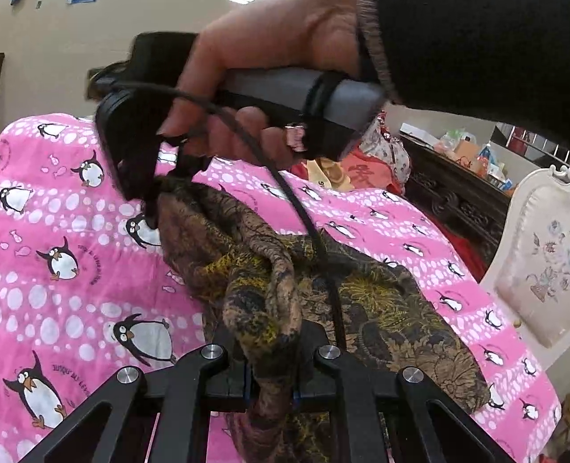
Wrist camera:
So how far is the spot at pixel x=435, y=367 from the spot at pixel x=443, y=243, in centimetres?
43.6 centimeters
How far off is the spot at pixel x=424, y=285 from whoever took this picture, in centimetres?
44.8 centimeters
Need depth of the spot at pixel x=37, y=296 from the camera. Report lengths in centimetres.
15.8 centimeters
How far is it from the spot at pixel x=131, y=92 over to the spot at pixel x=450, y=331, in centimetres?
42.4 centimeters
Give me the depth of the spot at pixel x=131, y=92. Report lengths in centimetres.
12.4 centimeters
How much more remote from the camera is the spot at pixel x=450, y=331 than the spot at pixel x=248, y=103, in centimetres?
18.7 centimeters
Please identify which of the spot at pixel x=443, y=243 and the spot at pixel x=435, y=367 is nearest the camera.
the spot at pixel x=435, y=367
